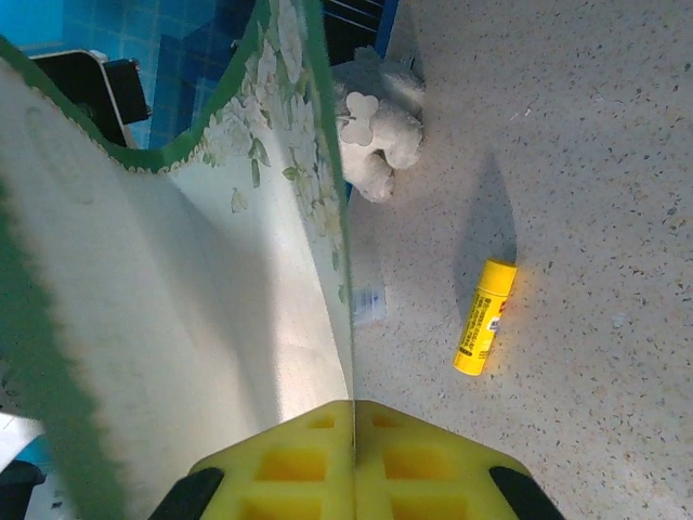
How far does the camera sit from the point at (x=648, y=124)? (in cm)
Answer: About 25.9 cm.
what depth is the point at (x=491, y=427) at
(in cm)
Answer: About 34.6 cm.
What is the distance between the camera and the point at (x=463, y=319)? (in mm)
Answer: About 391 mm.
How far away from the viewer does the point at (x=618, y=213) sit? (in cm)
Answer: About 27.0 cm.
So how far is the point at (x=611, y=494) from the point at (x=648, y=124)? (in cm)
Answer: About 22.8 cm.
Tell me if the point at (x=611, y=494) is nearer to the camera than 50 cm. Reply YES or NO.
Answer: YES.
